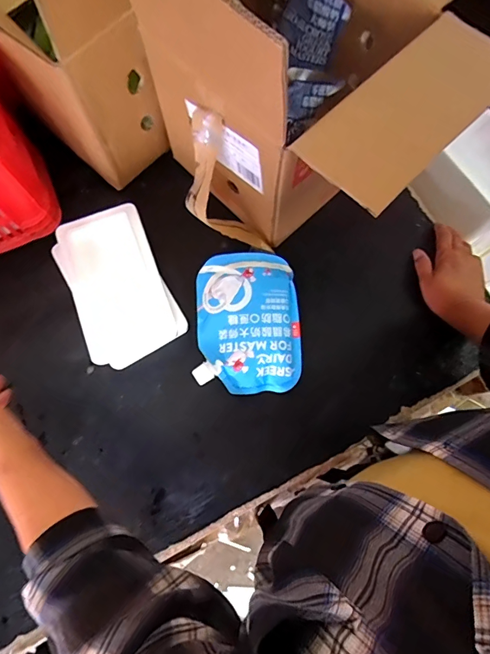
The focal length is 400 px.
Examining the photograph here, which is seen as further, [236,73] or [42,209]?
[42,209]

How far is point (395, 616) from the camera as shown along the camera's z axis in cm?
18.7

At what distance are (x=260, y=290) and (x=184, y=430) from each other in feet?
0.746

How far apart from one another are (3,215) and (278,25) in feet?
1.545

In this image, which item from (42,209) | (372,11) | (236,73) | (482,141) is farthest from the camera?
(482,141)

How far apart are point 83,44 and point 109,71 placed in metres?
0.053

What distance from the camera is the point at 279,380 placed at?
56.8 centimetres

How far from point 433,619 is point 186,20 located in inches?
18.53

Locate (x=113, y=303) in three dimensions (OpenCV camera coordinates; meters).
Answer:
(-0.187, -0.033, 0.573)

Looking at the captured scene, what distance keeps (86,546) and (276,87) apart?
1.393 ft

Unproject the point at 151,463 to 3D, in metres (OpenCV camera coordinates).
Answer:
(-0.129, 0.189, 0.555)

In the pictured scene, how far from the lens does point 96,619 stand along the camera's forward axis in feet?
1.021

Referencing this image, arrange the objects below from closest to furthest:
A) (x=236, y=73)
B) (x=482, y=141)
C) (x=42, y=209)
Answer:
(x=236, y=73) → (x=42, y=209) → (x=482, y=141)

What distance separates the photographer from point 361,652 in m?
0.183

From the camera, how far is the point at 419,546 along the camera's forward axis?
213 millimetres

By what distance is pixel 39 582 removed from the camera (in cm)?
32.9

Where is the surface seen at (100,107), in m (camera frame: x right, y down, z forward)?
(-0.186, -0.282, 0.515)

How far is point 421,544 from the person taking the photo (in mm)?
213

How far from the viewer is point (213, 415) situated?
22.73 inches

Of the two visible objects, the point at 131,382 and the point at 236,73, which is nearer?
the point at 236,73

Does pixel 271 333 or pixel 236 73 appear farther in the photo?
pixel 271 333

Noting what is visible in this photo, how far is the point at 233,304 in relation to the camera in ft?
1.866

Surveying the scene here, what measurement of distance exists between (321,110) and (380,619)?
69.1 cm
